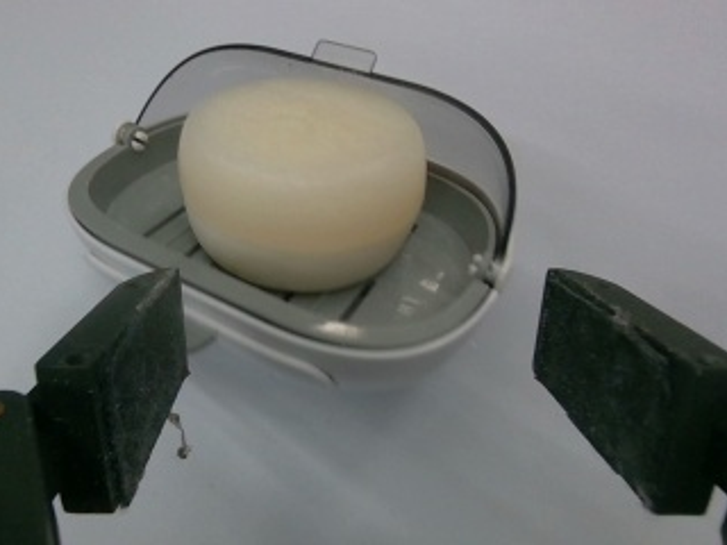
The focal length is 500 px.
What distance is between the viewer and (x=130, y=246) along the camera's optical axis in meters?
0.142

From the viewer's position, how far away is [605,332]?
79 mm

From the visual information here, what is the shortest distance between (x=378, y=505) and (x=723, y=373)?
0.357ft

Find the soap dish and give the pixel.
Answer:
(330, 325)

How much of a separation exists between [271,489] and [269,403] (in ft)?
0.088

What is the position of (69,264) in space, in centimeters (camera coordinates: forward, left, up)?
(19.8, 12.4, 0.3)

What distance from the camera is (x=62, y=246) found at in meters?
0.202

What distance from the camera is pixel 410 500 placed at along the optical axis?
148 mm

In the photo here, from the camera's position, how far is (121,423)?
0.066 meters

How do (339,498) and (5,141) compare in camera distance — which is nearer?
(339,498)

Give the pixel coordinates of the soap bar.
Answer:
(301, 180)

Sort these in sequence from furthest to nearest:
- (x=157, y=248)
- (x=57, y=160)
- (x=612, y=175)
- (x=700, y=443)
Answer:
(x=57, y=160)
(x=612, y=175)
(x=157, y=248)
(x=700, y=443)

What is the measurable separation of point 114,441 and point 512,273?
13.7 cm

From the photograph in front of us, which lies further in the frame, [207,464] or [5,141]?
[5,141]

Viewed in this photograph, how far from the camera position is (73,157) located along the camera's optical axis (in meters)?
0.221

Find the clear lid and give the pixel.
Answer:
(455, 126)

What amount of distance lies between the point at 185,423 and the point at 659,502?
0.140 metres

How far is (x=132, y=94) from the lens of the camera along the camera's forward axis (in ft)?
0.759

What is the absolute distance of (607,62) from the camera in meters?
0.199

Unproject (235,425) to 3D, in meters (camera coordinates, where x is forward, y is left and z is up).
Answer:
(0.163, 0.043, -0.052)
